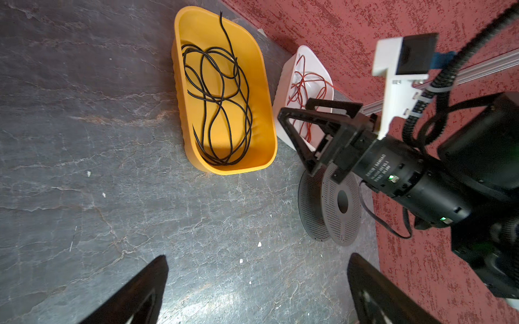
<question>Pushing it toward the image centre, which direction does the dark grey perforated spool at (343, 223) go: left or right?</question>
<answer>Left</answer>
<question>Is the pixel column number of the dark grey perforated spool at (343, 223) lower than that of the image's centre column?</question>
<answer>No</answer>
